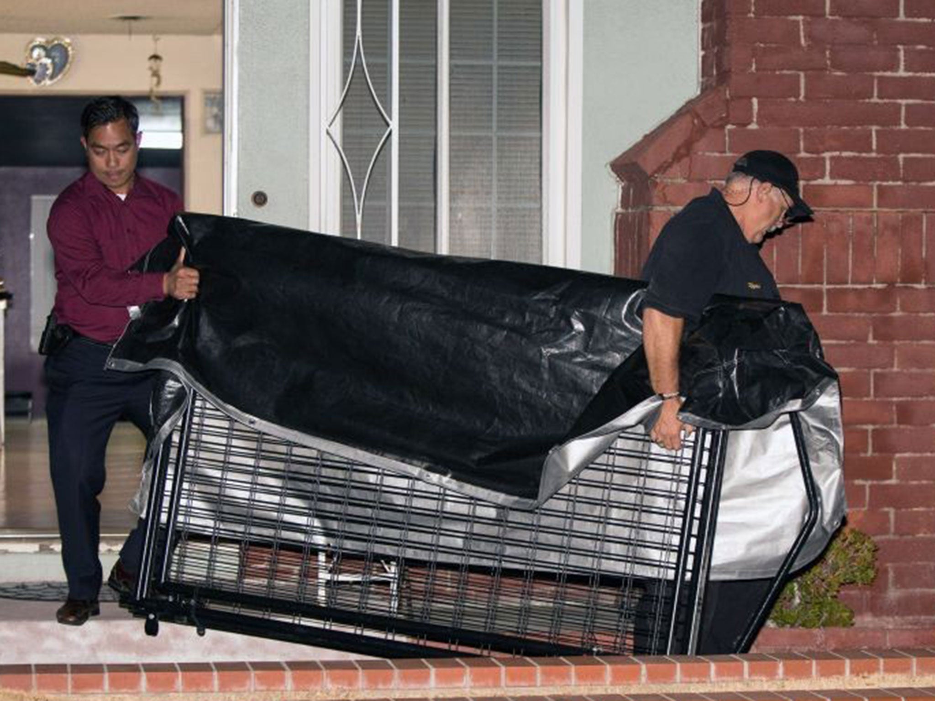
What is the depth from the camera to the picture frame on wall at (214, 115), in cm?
3104.6
